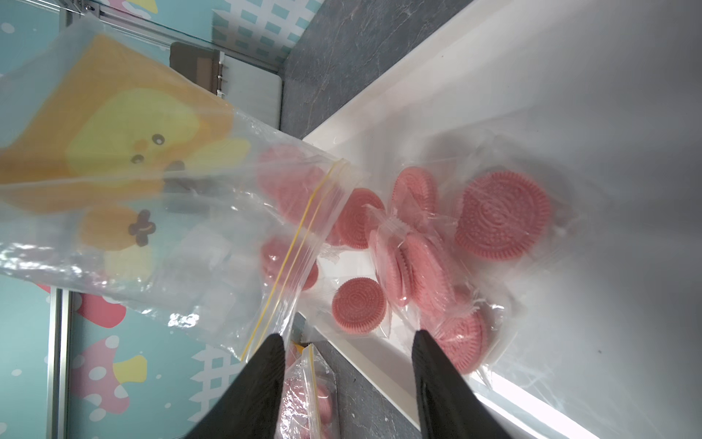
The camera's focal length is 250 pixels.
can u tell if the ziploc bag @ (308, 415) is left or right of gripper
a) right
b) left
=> b
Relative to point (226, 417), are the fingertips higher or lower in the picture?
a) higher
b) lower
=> a
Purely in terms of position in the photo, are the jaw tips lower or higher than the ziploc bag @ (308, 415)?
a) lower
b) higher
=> b
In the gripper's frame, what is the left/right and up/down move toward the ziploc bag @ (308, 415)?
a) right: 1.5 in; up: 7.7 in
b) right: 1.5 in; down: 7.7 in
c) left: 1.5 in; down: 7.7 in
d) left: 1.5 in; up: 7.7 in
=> c
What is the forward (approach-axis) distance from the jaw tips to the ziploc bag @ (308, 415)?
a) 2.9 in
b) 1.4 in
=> a
